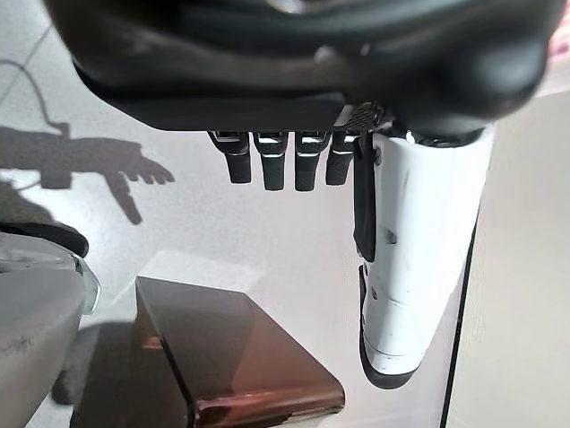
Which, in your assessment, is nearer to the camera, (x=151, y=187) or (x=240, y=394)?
(x=240, y=394)

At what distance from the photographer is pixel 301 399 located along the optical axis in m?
0.401

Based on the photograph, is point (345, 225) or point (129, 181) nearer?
point (129, 181)

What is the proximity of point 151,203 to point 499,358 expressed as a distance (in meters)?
1.627

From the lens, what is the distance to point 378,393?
3.803 feet

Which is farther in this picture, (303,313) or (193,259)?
(303,313)

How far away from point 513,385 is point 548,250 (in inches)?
24.51

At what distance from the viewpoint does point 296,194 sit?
85.4 centimetres

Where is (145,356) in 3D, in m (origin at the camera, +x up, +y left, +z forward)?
(-0.235, 0.230, 0.484)

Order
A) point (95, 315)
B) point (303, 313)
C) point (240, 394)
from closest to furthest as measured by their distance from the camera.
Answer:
point (240, 394)
point (95, 315)
point (303, 313)

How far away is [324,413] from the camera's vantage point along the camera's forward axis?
1.424 feet

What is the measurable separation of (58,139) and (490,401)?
187.8 cm

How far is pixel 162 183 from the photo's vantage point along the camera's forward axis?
621 millimetres

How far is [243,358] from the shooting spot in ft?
1.417

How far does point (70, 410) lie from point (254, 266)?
1.478 feet

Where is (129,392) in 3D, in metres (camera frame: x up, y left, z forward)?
(-0.359, 0.313, 0.591)

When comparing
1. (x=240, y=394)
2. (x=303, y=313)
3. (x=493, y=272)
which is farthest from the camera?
(x=493, y=272)

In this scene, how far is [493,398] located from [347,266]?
1.055m

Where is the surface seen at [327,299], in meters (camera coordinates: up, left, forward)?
(-0.284, -0.141, 0.958)

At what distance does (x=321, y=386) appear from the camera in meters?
0.440

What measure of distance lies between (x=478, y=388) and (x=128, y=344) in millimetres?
1584

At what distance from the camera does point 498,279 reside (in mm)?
1385

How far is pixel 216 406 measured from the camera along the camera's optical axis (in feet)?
1.038
